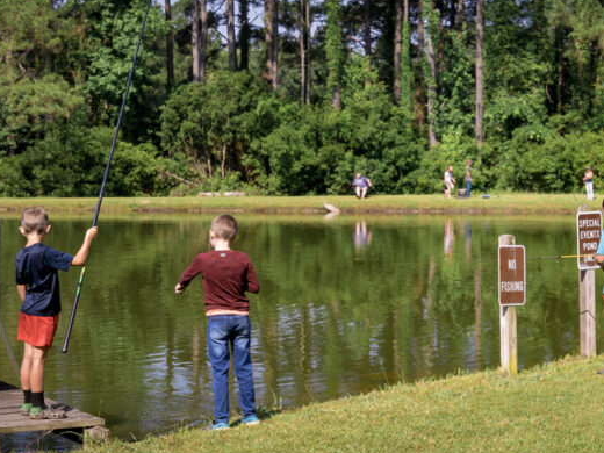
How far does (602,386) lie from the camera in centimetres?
885

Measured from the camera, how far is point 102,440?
25.9 ft

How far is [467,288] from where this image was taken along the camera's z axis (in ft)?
58.5

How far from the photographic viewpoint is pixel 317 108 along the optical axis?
51.9 m

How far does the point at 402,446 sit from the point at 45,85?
46.2 meters

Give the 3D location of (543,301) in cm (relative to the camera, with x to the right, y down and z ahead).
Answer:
(401, 125, 1632)

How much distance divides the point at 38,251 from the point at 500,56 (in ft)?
164

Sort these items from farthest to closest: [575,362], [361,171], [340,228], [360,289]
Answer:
[361,171], [340,228], [360,289], [575,362]

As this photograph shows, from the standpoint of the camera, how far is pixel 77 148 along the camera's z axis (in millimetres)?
49021

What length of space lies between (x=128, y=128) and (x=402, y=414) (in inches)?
1897

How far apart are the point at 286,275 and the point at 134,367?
27.5 feet

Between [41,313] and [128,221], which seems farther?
[128,221]

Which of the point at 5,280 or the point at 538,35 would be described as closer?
the point at 5,280

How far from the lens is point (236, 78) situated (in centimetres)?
5163

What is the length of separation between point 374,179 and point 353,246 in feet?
74.3

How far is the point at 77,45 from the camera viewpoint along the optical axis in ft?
175

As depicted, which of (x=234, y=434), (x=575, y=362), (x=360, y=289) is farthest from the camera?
(x=360, y=289)

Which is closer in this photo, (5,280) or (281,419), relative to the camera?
(281,419)

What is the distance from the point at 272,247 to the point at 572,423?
60.1ft

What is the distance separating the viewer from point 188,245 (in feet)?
86.4

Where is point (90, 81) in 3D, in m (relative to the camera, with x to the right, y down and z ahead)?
(-10.98, -7.54, 53.11)

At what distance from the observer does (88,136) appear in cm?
5024

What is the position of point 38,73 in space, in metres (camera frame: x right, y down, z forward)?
(-13.96, -8.16, 54.65)
